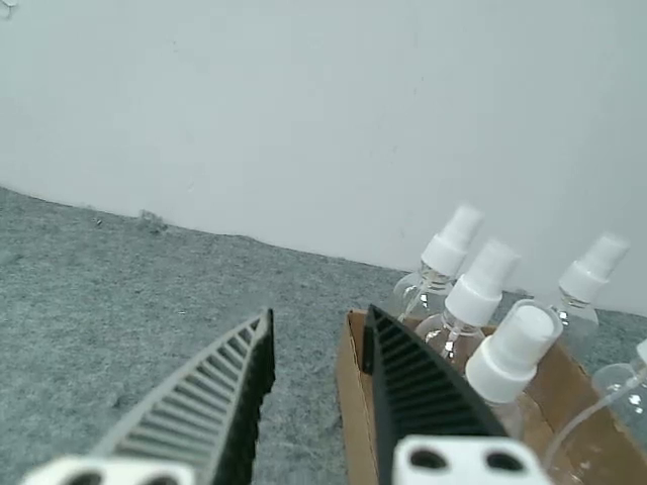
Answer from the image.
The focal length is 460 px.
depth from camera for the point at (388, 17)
Approximately 36.3 cm.
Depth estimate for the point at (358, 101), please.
Approximately 40.0 cm.
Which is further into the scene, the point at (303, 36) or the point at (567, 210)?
The point at (567, 210).
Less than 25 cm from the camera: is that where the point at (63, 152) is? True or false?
False.
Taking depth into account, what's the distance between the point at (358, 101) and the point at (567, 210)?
Approximately 23.1 cm.
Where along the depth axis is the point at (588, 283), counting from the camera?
Approximately 26.6 cm.
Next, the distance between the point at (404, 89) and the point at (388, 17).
Approximately 5.8 cm.
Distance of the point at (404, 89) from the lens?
Approximately 39.2 cm.
